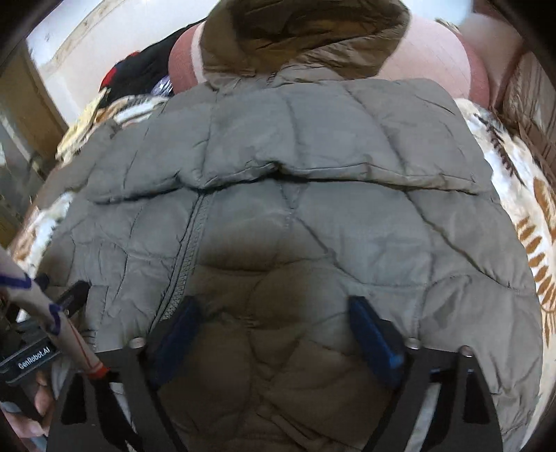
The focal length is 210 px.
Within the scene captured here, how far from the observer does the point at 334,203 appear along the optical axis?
0.128 meters

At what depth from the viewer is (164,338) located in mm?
70

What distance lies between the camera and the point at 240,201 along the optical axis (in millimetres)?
144

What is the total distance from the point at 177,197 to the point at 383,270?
0.153 m

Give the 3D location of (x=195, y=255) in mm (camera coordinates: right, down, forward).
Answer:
(-50, 10, 128)

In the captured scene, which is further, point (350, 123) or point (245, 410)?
point (350, 123)

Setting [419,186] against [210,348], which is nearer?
[210,348]

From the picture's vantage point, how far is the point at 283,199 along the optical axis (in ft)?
0.456

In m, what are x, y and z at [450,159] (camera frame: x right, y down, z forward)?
(0.135, -0.062, 0.114)

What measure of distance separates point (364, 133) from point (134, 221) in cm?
19.4

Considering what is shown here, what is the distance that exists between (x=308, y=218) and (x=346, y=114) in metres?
0.096

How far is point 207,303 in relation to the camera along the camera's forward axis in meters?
0.111

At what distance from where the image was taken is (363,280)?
102 mm

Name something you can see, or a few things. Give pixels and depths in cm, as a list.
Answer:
- zip (191, 243): 13.3 cm

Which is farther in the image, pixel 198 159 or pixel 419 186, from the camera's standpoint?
pixel 198 159

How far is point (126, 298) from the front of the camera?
116mm

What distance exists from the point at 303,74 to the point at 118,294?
0.345m

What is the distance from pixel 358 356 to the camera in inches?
3.32
